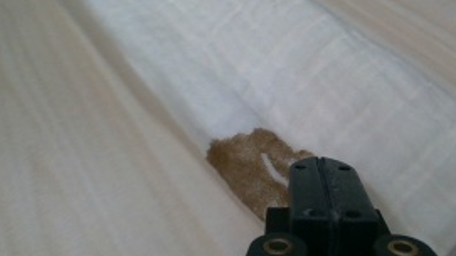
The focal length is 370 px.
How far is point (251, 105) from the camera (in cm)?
12.7
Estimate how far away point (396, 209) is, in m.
0.10
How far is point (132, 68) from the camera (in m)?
0.16
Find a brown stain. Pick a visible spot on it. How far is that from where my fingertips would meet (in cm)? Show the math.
Where the fingertips would meet: pixel (311, 181), depth ≈ 11.2 cm
Brown stain: pixel (236, 155), depth ≈ 11.1 cm
Ahead = object depth − fingertip depth = 11.1 − 11.2 = -0.1 cm
Right of the fingertips ≈ -2.3 cm
Down from the fingertips ≈ -0.8 cm
Total distance = √(ahead² + right² + down²) = √((-0.1)² + (-2.3)² + (-0.8)²) = 2.4 cm
